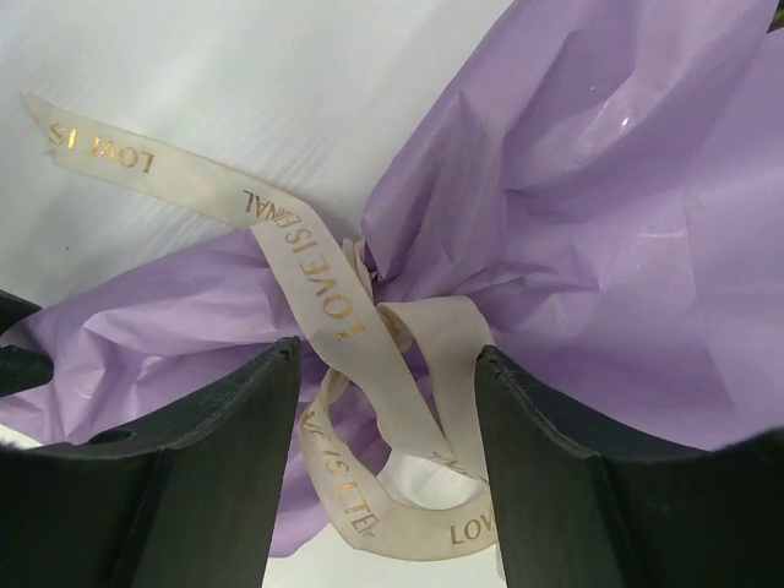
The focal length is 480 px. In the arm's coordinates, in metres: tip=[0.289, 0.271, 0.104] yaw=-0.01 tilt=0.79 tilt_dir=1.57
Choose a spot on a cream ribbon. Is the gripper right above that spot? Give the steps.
Cream ribbon: pixel (358, 336)
Where the gripper would land: (385, 347)
Gap right in the picture ~ -0.008 m
Gap up in the picture ~ 0.004 m
Picture right, in the arm's axes = (cos(yaw), sin(yaw)) = (cos(-0.01), sin(-0.01)) = (1.000, -0.010)
Picture up, in the arm's axes = (-sin(yaw), cos(yaw)) = (0.010, 1.000)
Move = gap right * picture right + gap up * picture up = -0.008 * (1.000, -0.010) + 0.004 * (0.010, 1.000) = (-0.008, 0.004) m
New position = tip + move = (0.289, 0.271) + (-0.008, 0.004) = (0.281, 0.275) m
Length of the move = sqrt((-0.008)**2 + 0.004**2) = 0.009 m
Lined up (within 0.02 m)? 0.009 < 0.02, so yes
